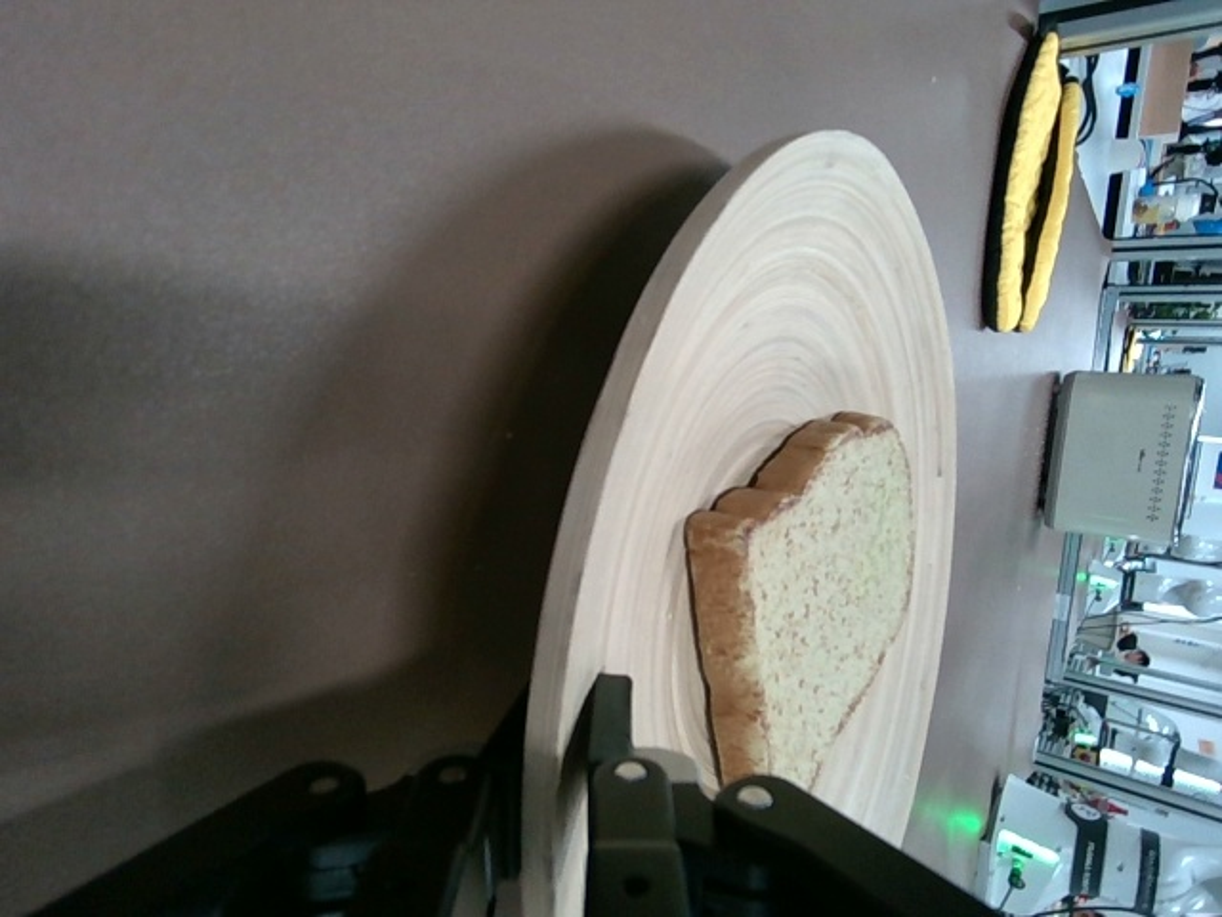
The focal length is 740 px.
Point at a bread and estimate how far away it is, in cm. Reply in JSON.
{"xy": [799, 554], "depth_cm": 23.4}
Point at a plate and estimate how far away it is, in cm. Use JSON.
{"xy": [791, 304], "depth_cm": 23.0}
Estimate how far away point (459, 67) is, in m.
0.150
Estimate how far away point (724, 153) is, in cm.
23.9
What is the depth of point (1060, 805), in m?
1.123
